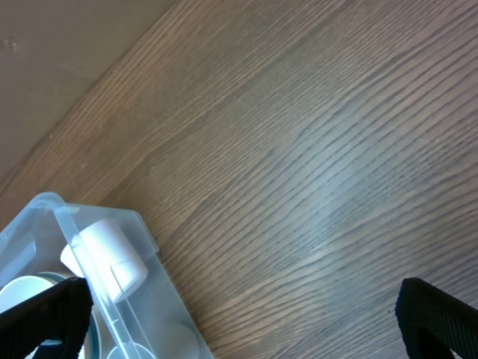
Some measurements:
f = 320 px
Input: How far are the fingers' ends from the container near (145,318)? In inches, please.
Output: 11.9
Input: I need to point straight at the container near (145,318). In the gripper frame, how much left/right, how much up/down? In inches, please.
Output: left by 4.1 and down by 8.5
